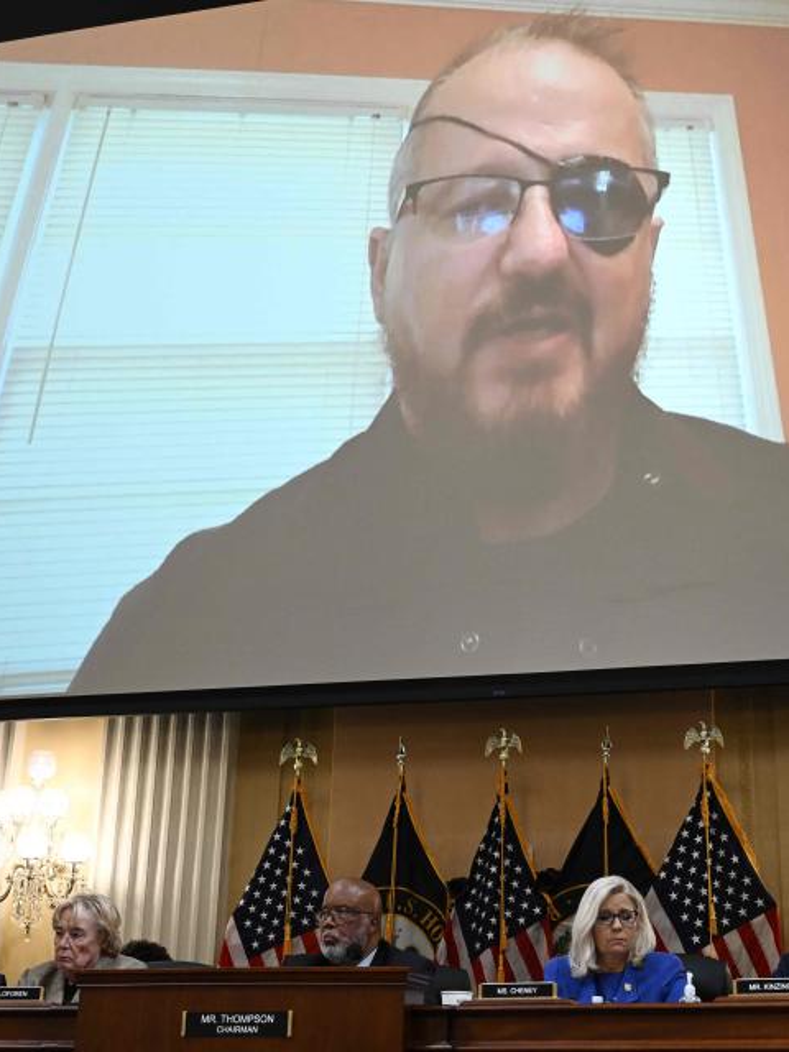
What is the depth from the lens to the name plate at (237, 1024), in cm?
391.6
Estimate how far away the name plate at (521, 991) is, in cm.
417.2
